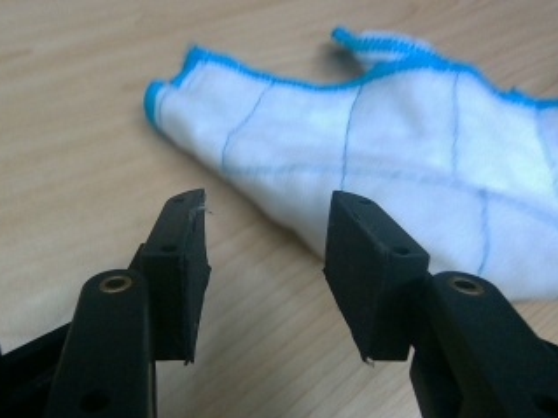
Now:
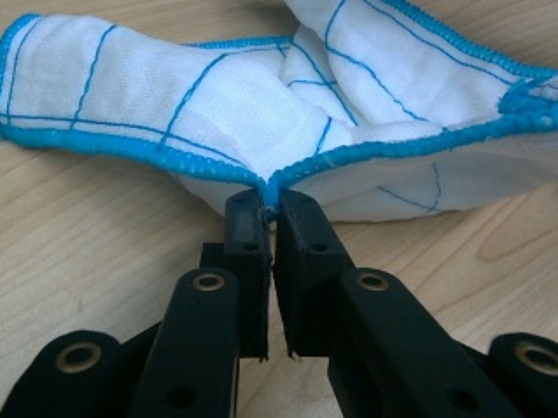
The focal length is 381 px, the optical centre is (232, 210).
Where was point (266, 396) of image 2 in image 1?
out of view
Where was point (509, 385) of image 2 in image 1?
on the gripper
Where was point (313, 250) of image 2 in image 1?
on the gripper
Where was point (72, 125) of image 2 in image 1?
hidden
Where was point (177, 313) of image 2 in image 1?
on the gripper
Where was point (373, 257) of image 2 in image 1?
hidden
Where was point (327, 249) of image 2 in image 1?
on the gripper
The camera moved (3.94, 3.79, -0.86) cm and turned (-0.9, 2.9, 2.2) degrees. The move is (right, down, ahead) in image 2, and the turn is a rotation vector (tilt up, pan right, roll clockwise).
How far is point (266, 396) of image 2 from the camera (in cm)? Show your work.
Match in image 1: out of view, so can't triangulate
Estimated depth ≈ 11.4 cm
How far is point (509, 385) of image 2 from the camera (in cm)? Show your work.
Match in image 1: it moves with the camera, so can't triangulate
Estimated depth ≈ 5.3 cm
